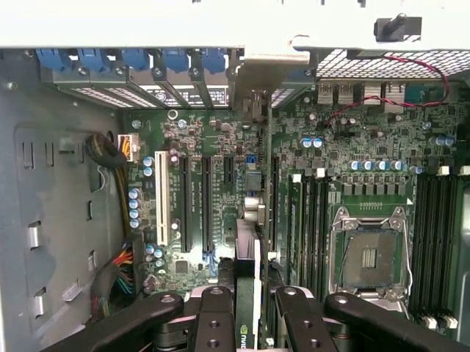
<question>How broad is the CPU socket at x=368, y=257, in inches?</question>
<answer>3.1 in.</answer>
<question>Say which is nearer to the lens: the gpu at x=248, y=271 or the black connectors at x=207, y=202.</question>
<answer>The gpu.</answer>
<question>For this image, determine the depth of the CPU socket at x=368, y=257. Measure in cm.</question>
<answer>28.0 cm.</answer>
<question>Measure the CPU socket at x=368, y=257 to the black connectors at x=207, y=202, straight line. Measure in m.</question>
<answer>0.165 m.</answer>
